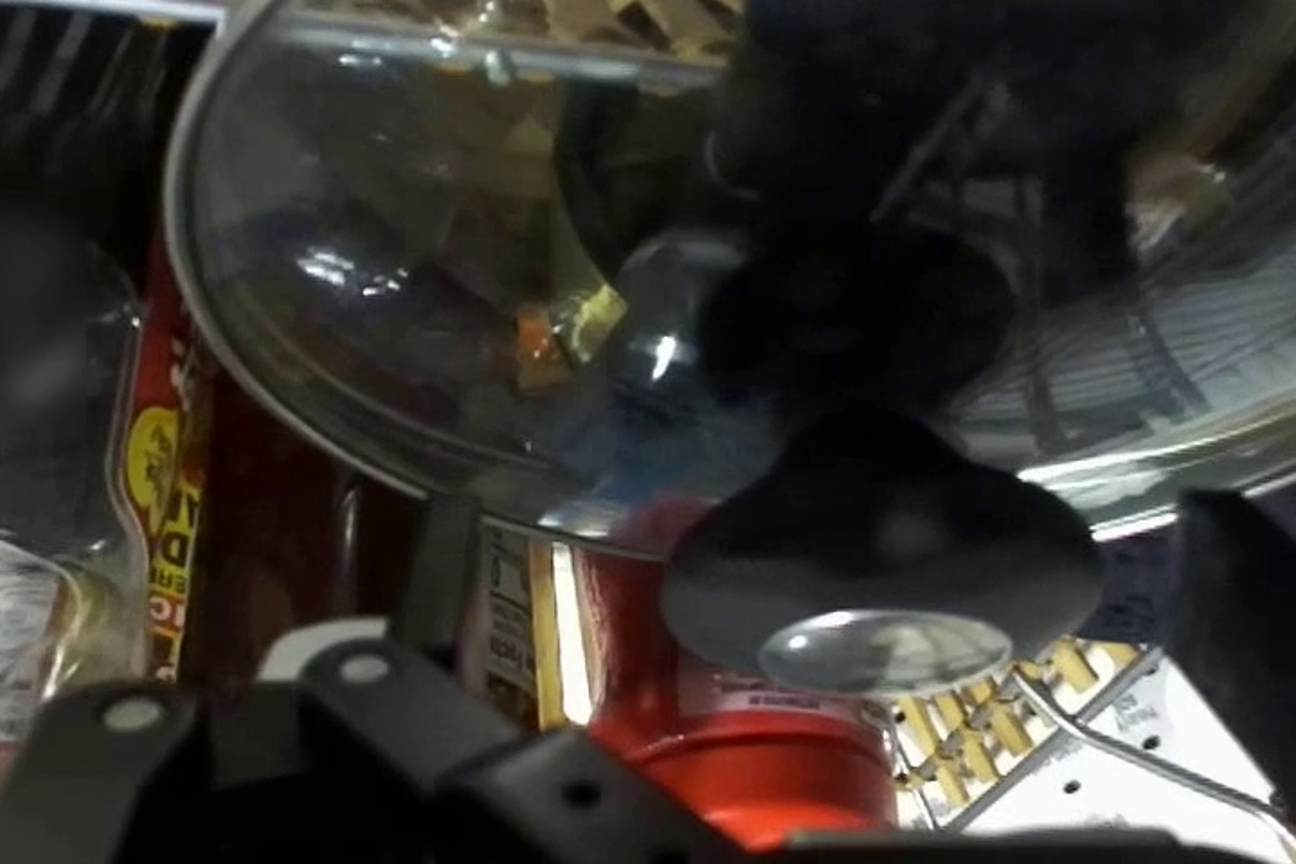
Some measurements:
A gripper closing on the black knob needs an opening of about 4 cm.
